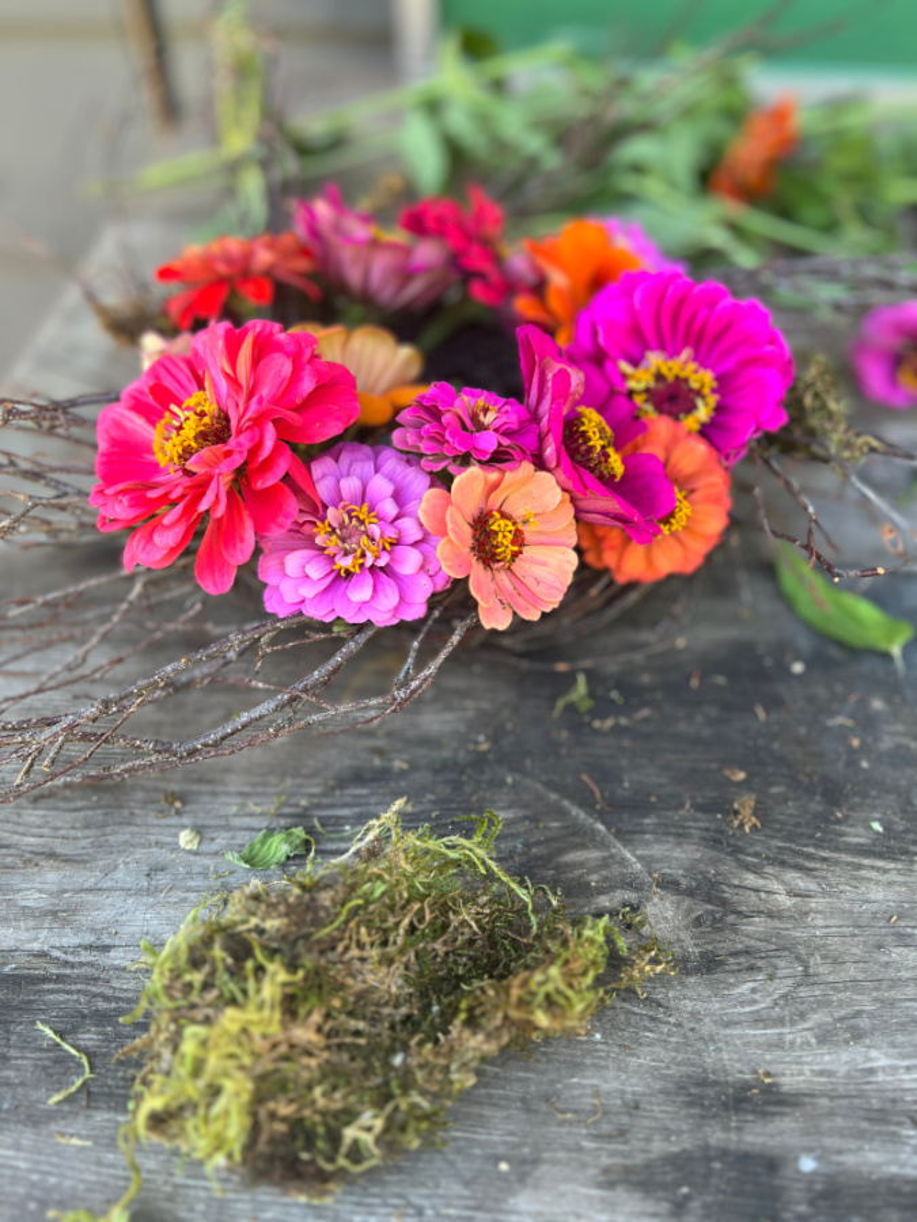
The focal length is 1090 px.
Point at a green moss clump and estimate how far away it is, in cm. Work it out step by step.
Location: (822, 420)
Edges: (799, 375), (848, 465)
Span in pixels = sqrt((848 - 799)^2 + (465 - 375)^2) = 102 px
Real span ≈ 4.7 cm
Depth = focal length * real span / span in pixels = 1090 * 4.7 / 102 = 50.2 cm
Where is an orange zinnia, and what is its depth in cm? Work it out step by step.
Location: (684, 517)
Edges: (622, 584), (708, 441)
Span in pixels = sqrt((708 - 622)^2 + (584 - 441)^2) = 167 px
Real span ≈ 7.1 cm
Depth = focal length * real span / span in pixels = 1090 * 7.1 / 167 = 46.3 cm
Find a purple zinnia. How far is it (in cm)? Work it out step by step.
Location: (684, 356)
Edges: (580, 315), (781, 397)
Span in pixels = sqrt((781 - 580)^2 + (397 - 315)^2) = 217 px
Real span ≈ 9.5 cm
Depth = focal length * real span / span in pixels = 1090 * 9.5 / 217 = 47.7 cm
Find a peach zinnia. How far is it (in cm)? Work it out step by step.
Location: (506, 539)
Edges: (461, 474), (553, 608)
Span in pixels = sqrt((553 - 461)^2 + (608 - 474)^2) = 163 px
Real span ≈ 6.4 cm
Depth = focal length * real span / span in pixels = 1090 * 6.4 / 163 = 42.8 cm
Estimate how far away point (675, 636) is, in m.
0.548
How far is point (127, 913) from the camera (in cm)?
44.4
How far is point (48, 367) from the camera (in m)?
0.671
